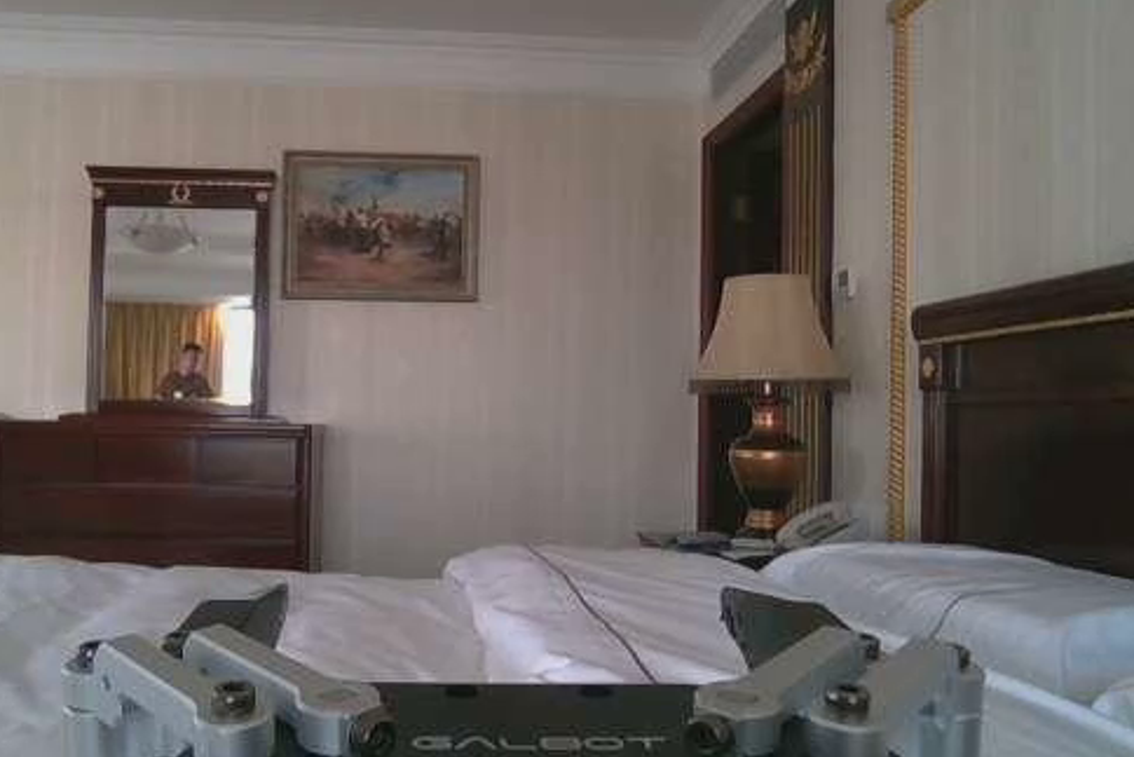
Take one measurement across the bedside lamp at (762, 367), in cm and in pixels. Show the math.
True size: about 57.4 cm
Opposite edges: (733, 277), (799, 478)
Size in pixels = sqrt((799 - 733)^2 + (478 - 277)^2) = 212 px
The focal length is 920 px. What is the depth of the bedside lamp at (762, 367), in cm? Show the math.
Depth = focal length * true size / size in pixels = 920 * 57.4 / 212 = 249.1 cm
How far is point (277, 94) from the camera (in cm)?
373.6
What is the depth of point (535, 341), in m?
3.780
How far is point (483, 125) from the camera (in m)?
3.791
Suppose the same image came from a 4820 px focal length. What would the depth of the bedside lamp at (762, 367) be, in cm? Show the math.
Depth = focal length * true size / size in pixels = 4820 * 57.4 / 212 = 1305.0 cm
